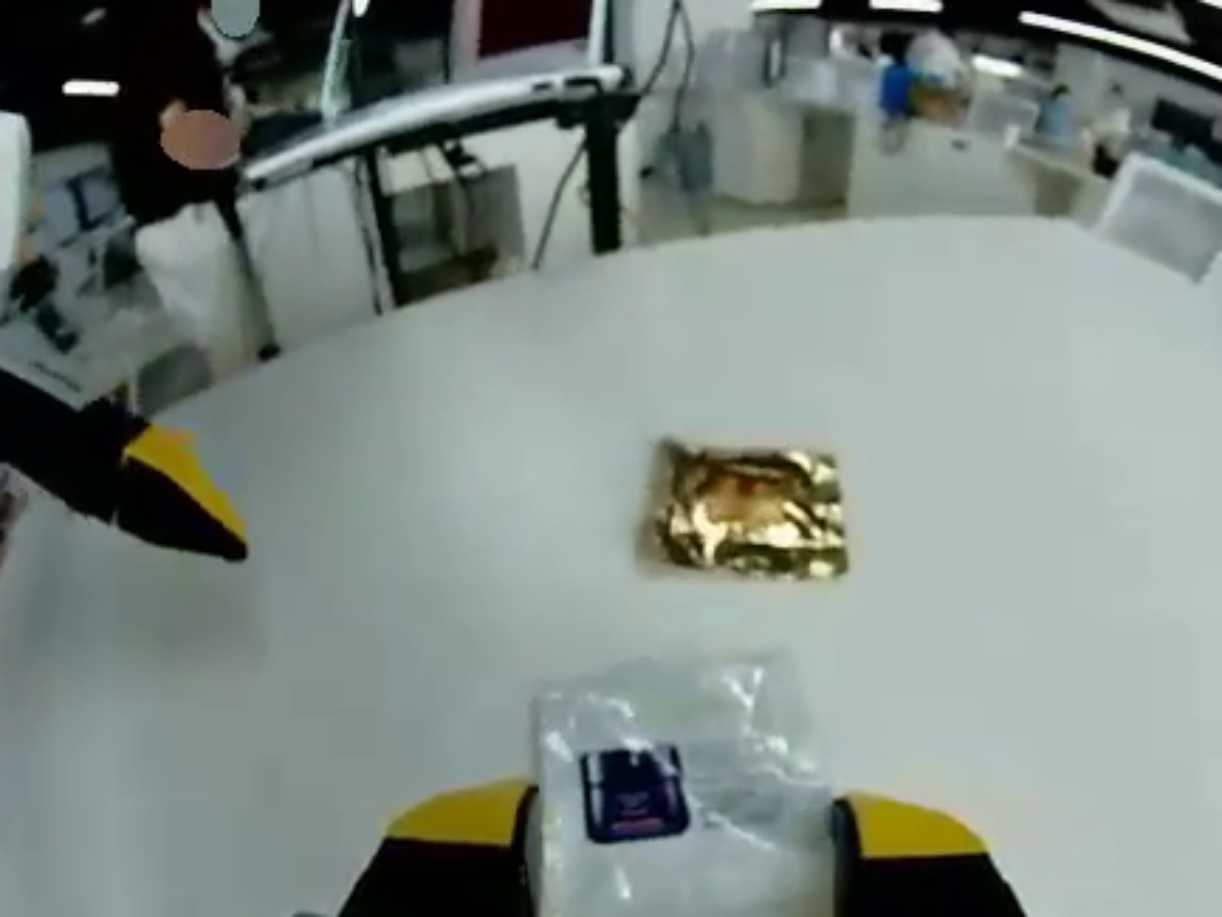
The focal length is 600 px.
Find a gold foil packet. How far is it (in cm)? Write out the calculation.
Pixel: (749, 512)
Opposite edges: (654, 505), (843, 518)
Apparent size = sqrt((843 - 654)^2 + (518 - 505)^2) = 189 px
Actual size ≈ 6.1 cm
Distance = focal length * actual size / apparent size = 600 * 6.1 / 189 = 19.4 cm
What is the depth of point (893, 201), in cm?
218.8
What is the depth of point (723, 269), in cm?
36.8
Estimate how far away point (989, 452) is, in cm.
22.2
